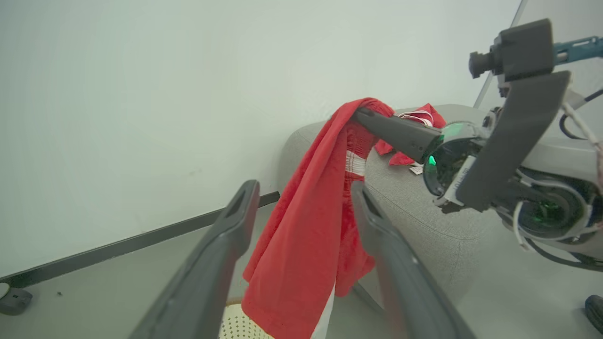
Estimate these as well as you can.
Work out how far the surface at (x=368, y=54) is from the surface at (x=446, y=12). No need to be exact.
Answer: I get 17 inches.
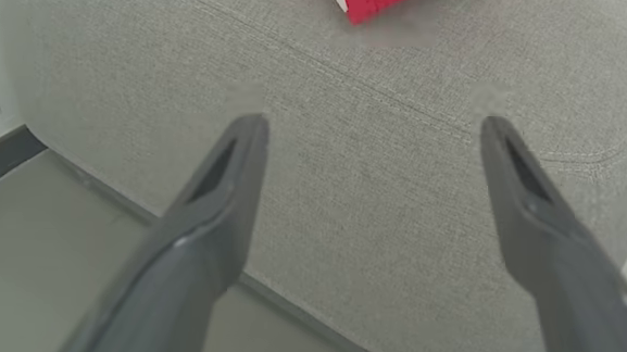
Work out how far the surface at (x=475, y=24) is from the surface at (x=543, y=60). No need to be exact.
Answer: I get 2 inches.
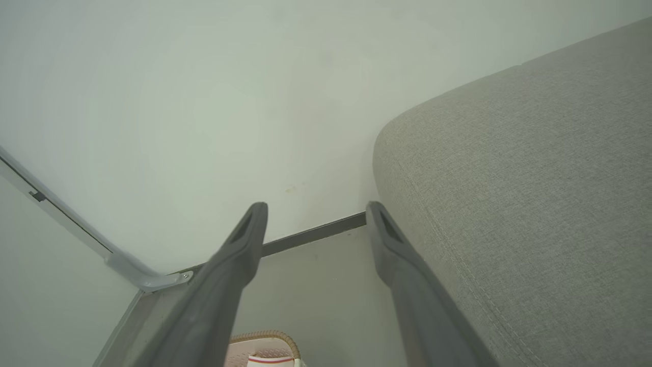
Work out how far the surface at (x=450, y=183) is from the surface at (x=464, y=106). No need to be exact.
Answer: I get 7 inches.
